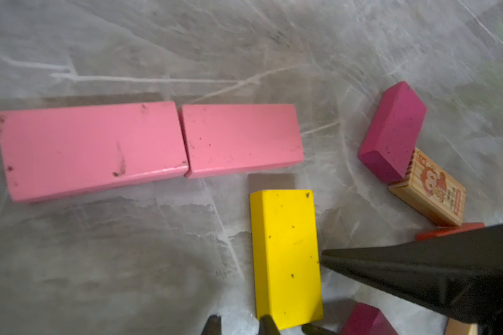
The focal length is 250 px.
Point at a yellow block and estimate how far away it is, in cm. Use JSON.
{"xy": [282, 212], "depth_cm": 11.9}
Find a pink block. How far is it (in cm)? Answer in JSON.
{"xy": [73, 150], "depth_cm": 8.8}
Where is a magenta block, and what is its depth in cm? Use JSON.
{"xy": [385, 154], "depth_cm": 15.3}
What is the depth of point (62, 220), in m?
0.097
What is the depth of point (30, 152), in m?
0.083
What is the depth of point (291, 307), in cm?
11.5
